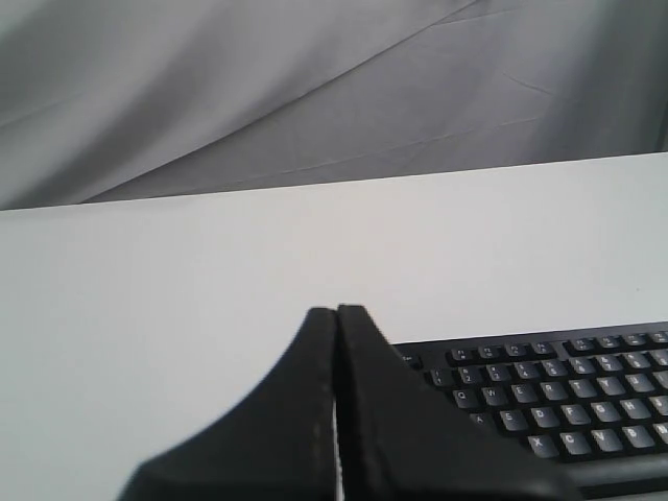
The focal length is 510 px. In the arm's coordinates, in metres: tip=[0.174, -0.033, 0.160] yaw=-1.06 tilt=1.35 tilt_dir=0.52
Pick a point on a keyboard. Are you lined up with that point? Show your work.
Keyboard: at (578, 396)
Going straight down, the gripper lands: below the image
Error right in the image: about 0.148 m
Error up in the image: about 0.131 m
Image right, in the arm's axes = (cos(yaw), sin(yaw)) = (cos(-1.06), sin(-1.06)) = (0.489, -0.872)
Image up, in the arm's axes = (-sin(yaw), cos(yaw)) = (0.872, 0.489)
Move = error right * image right + error up * image up = 0.148 * (0.489, -0.872) + 0.131 * (0.872, 0.489) = (0.187, -0.065) m
New position = tip + move = (0.174, -0.033) + (0.187, -0.065) = (0.361, -0.098) m
Length of the move = sqrt(0.187^2 + (-0.065)^2) = 0.198 m
Lined up (within 0.02 m)? 0.198 >= 0.02, so no
